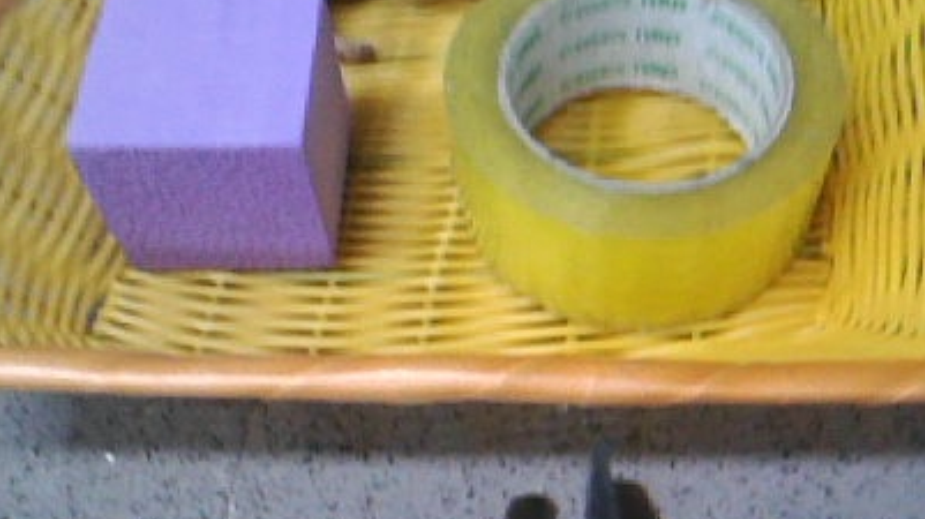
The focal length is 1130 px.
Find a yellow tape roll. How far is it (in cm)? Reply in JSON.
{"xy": [697, 24], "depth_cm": 34.3}
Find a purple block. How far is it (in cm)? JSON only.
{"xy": [211, 121], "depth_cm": 28.9}
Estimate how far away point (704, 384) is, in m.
0.254
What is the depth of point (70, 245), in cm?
32.7
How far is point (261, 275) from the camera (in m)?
0.338
